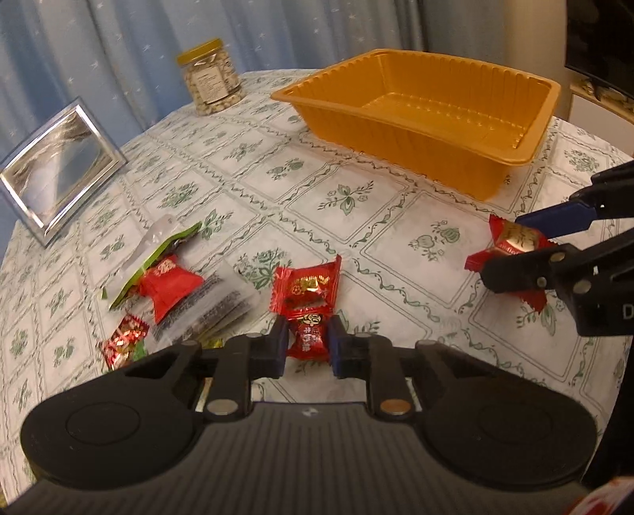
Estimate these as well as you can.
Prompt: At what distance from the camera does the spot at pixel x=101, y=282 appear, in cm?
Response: The spot at pixel x=101, y=282 sits about 26.0 cm away.

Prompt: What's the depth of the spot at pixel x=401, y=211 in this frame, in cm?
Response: The depth is 22.4 cm.

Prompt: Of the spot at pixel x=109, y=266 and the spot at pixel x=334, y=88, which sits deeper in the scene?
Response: the spot at pixel x=334, y=88

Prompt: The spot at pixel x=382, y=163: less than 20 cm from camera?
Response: no

